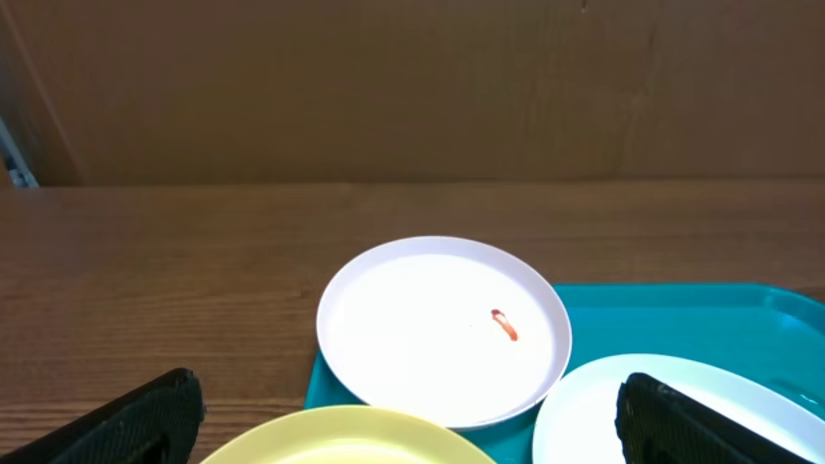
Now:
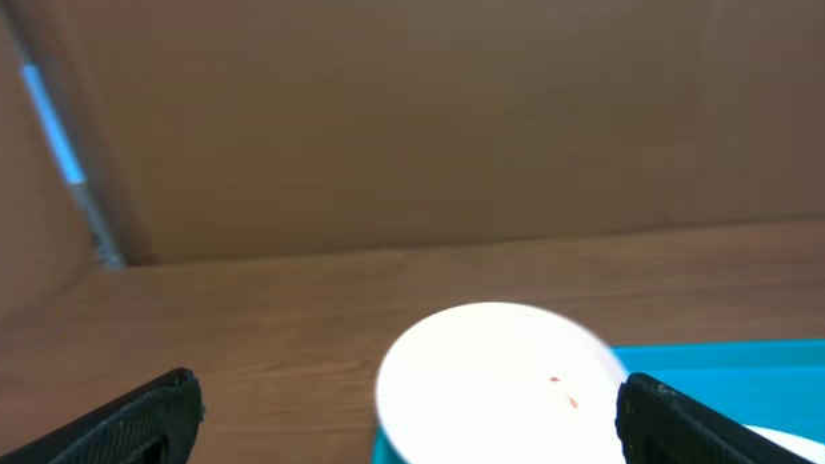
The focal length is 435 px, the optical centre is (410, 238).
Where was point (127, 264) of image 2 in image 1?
[40, 183]
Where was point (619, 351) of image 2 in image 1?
[557, 288]
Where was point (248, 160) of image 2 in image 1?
[183, 73]
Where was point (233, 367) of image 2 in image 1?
[164, 293]
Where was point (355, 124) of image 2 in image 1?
[305, 42]
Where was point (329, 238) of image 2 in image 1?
[274, 166]
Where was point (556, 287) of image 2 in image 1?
[502, 227]
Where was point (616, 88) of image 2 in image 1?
[579, 29]
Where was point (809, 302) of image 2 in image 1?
[728, 251]
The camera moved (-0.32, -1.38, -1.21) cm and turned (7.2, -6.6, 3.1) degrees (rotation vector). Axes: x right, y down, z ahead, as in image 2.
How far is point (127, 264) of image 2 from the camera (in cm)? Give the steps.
Match in image 1: (40, 183)
Lens distortion: small
Corrected for the turn = (40, 183) rotated by (-7.2, 6.6, -3.1) degrees = (120, 257)
Shift in x = 120 - 127 = -7 px, too small to triangulate
Depth by eye ~ 69.8 cm
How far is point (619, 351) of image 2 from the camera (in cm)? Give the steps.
Match in image 1: (557, 288)
Lens distortion: small
Corrected for the turn = (557, 288) rotated by (-7.2, 6.6, -3.1) degrees = (624, 338)
Shift in y = 338 - 351 = -13 px
Pixels from centre = 338 - 238 = 100 px
Depth = (focal length * move down - pixels from centre * move ahead) / shift = (435 * (-1.38) - 100 * (-1.21)) / (-13) = (-600.3 - (-121)) / (-13) = -479.3 / (-13) = 36.9 cm
